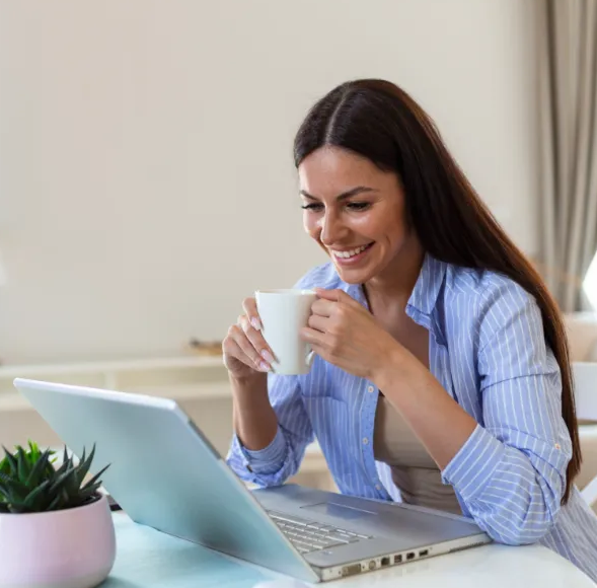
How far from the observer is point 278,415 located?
1432 mm

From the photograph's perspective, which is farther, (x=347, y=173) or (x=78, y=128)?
(x=78, y=128)

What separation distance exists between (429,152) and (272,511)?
0.53 metres

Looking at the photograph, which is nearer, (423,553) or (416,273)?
(423,553)

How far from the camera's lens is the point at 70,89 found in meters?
3.19

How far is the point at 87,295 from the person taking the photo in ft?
10.6

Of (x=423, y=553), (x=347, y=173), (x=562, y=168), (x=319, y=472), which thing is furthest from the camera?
(x=562, y=168)

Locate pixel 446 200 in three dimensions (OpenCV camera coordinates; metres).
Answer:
(0.20, -0.13, 1.32)

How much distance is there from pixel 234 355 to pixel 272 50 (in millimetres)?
2497

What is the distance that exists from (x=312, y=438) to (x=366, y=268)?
12.4 inches

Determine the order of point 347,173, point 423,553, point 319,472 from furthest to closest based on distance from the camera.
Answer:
point 319,472, point 347,173, point 423,553

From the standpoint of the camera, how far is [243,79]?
3.46 m

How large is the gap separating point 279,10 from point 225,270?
3.19 ft

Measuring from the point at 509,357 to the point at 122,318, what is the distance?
7.46 feet

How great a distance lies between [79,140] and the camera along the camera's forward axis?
320 centimetres

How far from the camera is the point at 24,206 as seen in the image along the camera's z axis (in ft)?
10.3

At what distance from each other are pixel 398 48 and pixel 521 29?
63 centimetres

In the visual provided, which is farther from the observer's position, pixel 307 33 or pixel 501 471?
pixel 307 33

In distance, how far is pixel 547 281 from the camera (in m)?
4.13

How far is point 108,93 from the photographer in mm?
3240

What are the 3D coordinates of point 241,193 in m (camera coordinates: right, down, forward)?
(-0.20, -0.36, 3.46)

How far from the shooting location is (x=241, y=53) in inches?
136

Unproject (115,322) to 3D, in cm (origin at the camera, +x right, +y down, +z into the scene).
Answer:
(-62, 10, 326)
